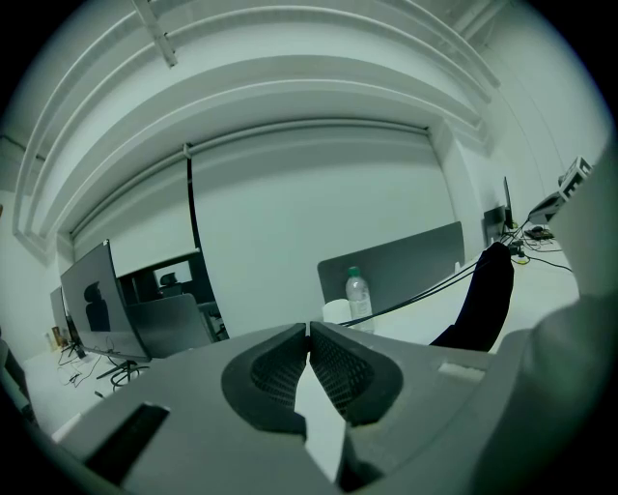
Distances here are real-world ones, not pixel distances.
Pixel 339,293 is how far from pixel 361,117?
41.5 in

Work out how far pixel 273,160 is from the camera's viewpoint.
26.8 in

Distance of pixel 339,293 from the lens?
17.5 in

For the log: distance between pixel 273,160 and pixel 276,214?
11.4 in

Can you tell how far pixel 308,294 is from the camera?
27.9 in

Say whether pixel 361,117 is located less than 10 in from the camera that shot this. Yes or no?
no

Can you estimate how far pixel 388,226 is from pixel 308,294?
22.8 in

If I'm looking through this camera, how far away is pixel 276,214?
27.0 in

